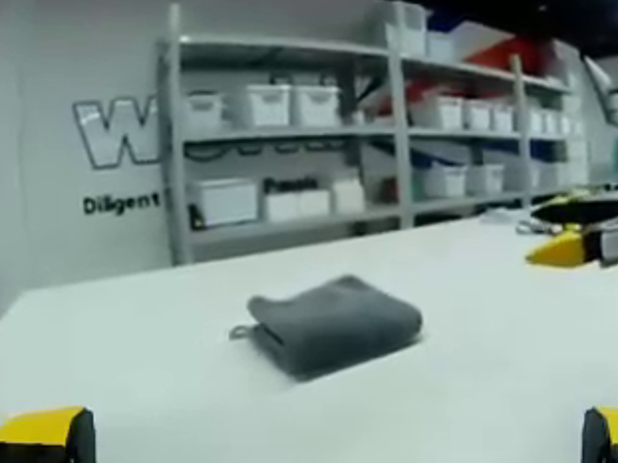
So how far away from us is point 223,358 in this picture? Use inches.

That's 20.5 inches.

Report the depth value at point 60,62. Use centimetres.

Estimated at 226.9 centimetres.

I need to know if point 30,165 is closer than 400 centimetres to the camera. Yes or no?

Yes

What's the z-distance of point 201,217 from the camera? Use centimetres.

It's 248.9 centimetres away.

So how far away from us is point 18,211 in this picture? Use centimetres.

It's about 209.1 centimetres away.

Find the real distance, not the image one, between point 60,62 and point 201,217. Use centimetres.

My estimate is 144.3 centimetres.

